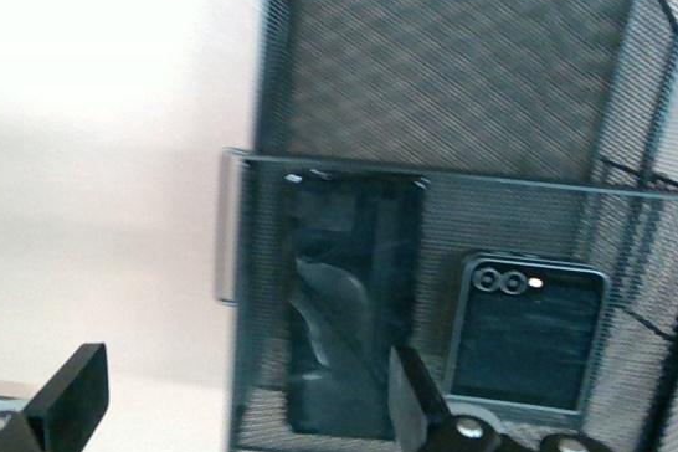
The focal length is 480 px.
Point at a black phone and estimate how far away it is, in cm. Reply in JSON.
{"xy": [525, 330], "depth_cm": 25.1}
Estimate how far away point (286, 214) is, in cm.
25.8
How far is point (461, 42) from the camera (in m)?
0.348
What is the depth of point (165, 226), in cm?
40.5
